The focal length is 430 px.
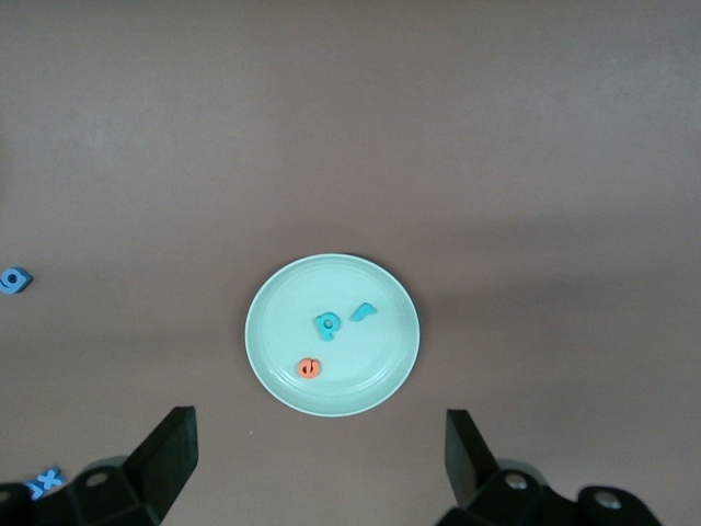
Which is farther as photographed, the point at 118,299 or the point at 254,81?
the point at 118,299

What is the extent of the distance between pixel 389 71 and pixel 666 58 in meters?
0.297

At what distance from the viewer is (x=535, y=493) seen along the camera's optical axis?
100 mm

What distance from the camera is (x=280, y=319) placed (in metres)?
0.499

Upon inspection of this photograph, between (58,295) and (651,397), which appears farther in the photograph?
(651,397)

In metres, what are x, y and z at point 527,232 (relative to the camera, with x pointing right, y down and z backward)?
(0.201, -0.037, -0.488)

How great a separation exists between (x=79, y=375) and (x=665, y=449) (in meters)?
0.757

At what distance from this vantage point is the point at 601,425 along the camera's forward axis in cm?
54.5

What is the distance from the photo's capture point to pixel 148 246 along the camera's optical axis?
48.1cm

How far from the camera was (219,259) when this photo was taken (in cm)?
48.6

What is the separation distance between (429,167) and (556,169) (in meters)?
0.144

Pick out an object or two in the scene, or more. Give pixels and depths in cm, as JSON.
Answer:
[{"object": "green plate", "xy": [387, 362], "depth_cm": 51.0}]

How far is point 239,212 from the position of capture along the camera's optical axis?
0.475 meters

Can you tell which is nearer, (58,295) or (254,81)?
(254,81)

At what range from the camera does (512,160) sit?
469 millimetres

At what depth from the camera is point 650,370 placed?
0.530 meters

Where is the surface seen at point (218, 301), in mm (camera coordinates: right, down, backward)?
(-158, 44, -498)
